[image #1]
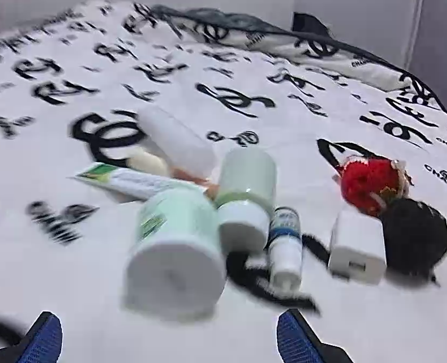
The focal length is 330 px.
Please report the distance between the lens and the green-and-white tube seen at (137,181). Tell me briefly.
About 251 mm from the camera.
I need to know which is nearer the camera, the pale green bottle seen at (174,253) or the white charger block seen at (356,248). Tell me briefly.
The pale green bottle is closer.
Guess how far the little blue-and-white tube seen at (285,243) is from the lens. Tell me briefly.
Estimated at 204 mm.
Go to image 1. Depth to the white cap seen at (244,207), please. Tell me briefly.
It's roughly 208 mm from the lens.
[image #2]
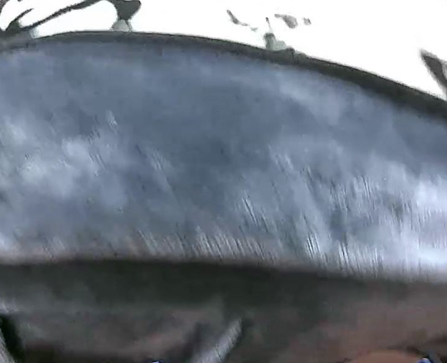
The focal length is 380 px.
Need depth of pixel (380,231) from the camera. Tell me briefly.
It's roughly 137 mm from the lens.
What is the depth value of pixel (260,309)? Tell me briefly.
Roughly 152 mm from the viewpoint.
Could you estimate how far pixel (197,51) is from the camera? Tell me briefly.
Approximately 153 mm.
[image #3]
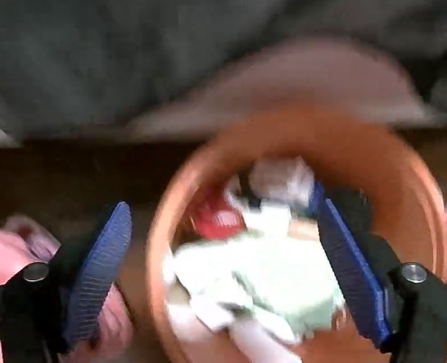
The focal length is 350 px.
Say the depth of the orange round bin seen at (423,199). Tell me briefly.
Estimated at 254 mm.
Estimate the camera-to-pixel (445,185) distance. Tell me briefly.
532 mm.
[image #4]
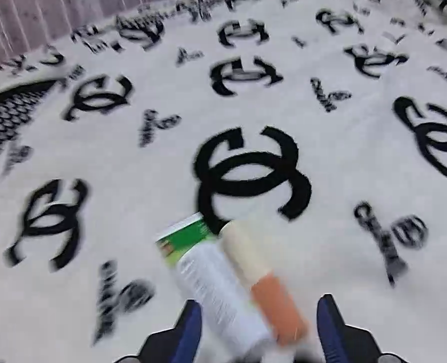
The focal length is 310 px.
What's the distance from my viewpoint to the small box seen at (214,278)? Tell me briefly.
Close to 182 mm.
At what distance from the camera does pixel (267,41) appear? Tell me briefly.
Pixel (267,41) sits about 478 mm away.
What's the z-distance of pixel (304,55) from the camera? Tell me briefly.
Pixel (304,55) sits about 414 mm away.
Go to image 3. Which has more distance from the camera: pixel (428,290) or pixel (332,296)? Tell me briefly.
I'd go with pixel (332,296).
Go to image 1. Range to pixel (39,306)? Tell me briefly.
Somewhere near 139 mm.
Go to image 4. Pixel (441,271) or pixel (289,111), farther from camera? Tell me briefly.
Pixel (289,111) is the more distant one.
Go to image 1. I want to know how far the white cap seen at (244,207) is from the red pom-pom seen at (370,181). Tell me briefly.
Approximately 132 mm.
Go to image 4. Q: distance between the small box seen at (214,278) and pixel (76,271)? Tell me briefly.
About 113 mm.
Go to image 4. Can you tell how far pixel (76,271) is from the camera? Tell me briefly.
About 211 mm.
